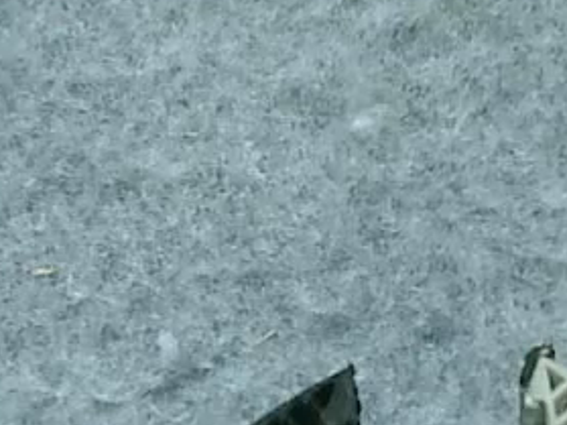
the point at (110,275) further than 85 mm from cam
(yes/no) Yes.
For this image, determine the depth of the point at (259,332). Roughly 15.3 cm.
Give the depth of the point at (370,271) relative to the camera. Roughly 14.8 cm.
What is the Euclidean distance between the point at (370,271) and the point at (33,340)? Roughly 6.2 cm.
